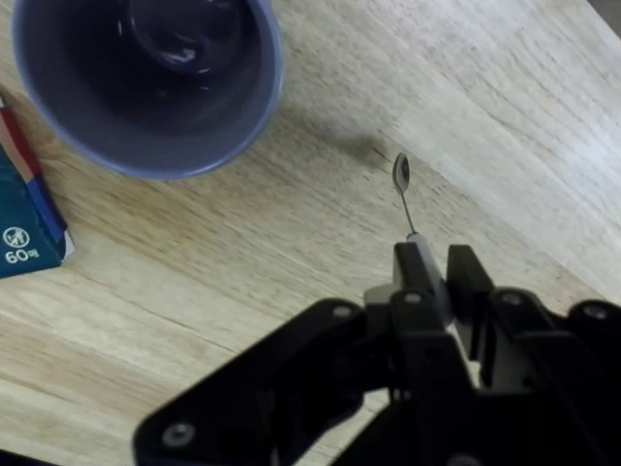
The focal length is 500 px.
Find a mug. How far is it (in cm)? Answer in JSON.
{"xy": [161, 122], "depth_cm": 22.1}
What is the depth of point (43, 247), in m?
0.30
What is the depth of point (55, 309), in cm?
34.9
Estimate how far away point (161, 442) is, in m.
0.08
